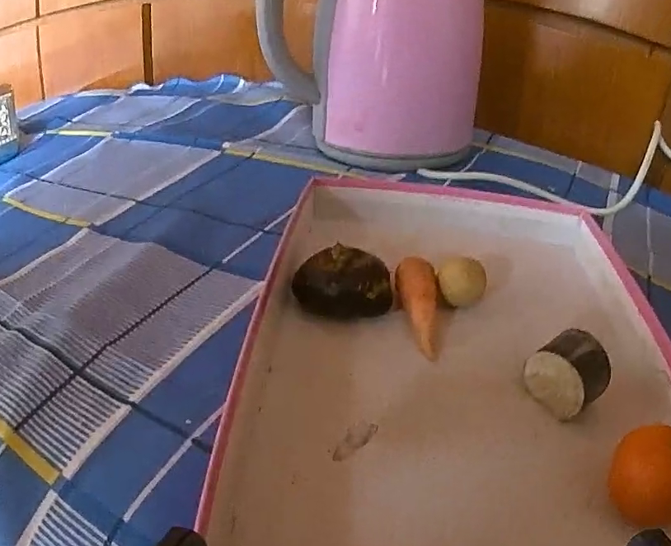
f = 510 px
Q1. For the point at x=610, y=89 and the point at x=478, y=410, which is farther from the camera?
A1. the point at x=610, y=89

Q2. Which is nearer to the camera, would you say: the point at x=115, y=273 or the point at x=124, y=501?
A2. the point at x=124, y=501

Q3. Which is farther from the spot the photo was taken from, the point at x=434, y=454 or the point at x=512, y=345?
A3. the point at x=512, y=345

